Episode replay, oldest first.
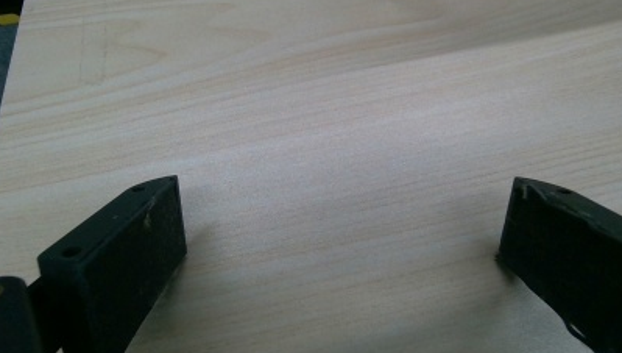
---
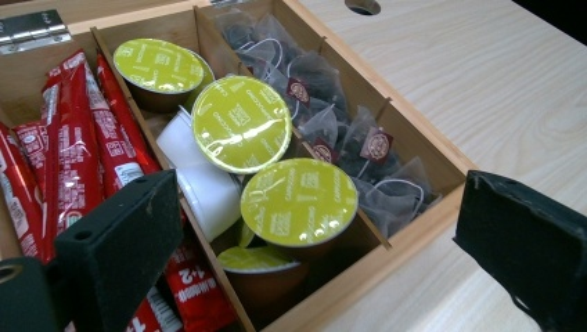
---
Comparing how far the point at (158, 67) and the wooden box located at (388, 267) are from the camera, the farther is the point at (158, 67).
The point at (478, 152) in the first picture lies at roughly 11.2 centimetres from the camera.
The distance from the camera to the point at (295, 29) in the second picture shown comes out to 24.2 centimetres.
